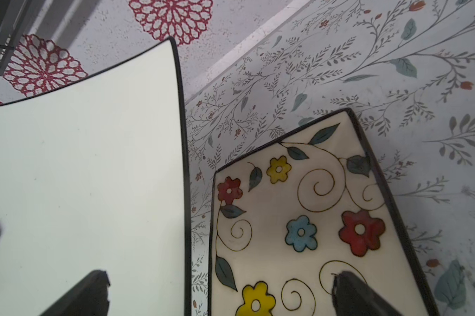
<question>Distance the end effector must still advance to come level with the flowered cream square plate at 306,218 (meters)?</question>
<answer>0.14 meters.</answer>
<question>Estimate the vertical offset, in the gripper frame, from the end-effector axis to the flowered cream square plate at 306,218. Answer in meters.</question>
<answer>Down by 0.09 meters.</answer>
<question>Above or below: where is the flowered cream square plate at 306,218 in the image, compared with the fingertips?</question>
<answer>Above.</answer>
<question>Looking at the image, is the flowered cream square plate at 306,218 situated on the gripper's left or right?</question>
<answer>Right.</answer>
